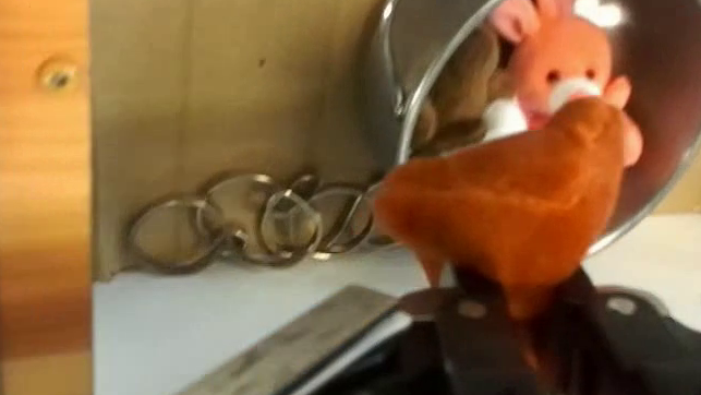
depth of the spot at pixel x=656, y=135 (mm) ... 288
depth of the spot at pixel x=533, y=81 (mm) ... 276
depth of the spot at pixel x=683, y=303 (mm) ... 334
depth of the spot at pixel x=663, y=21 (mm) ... 264
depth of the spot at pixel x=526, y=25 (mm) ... 273
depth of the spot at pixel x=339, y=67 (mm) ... 275
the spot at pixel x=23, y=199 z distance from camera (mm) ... 168
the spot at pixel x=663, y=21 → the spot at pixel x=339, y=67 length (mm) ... 110
